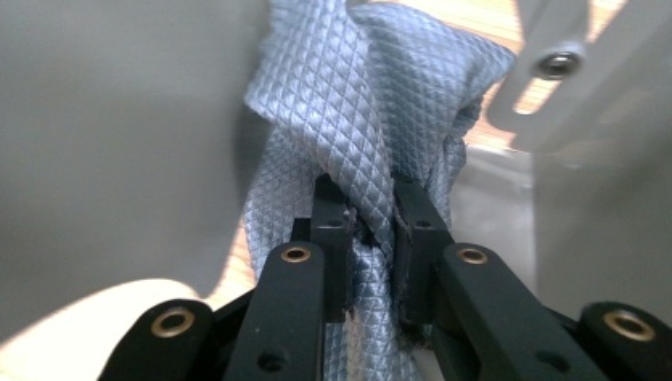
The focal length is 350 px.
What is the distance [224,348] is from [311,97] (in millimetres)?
56

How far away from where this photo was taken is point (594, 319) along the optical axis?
2.30 inches

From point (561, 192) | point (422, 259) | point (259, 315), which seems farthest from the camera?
point (561, 192)

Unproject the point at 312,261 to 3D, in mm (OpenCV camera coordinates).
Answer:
(-5, 14, 69)

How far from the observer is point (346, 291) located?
80mm

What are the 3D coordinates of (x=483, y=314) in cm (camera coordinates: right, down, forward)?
(2.4, 2.0, 5.7)

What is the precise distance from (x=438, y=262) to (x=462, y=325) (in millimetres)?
18

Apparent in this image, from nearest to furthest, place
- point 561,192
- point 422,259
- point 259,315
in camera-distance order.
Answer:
point 259,315, point 422,259, point 561,192

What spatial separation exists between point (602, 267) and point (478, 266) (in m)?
0.075

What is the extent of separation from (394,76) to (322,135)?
2.8cm

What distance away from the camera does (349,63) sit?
0.265 ft

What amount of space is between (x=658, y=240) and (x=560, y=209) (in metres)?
0.031

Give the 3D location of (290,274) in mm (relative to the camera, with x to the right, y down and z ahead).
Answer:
(-9, 16, 66)

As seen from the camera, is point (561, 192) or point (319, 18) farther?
point (561, 192)

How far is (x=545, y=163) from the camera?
12.9 centimetres

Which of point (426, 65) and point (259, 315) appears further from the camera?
point (426, 65)

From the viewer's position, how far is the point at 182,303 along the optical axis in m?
0.063

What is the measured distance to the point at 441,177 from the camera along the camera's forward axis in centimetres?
10.8

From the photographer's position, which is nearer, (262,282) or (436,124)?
(262,282)

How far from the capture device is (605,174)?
0.126m

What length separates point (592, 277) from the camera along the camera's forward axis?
0.113 meters

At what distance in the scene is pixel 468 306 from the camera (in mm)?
61
